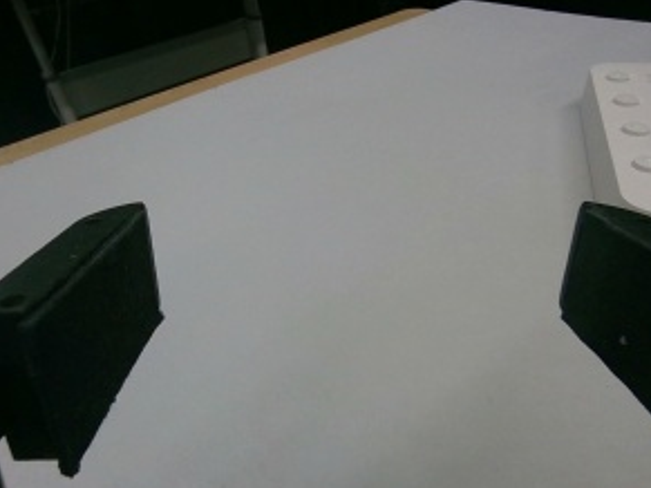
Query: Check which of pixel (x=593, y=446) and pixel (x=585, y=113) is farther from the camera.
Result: pixel (x=585, y=113)
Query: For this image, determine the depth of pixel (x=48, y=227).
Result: about 0.338 meters
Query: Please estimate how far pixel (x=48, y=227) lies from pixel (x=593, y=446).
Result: about 0.345 meters
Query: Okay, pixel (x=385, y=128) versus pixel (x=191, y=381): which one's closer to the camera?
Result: pixel (x=191, y=381)
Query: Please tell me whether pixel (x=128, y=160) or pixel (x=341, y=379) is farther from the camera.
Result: pixel (x=128, y=160)
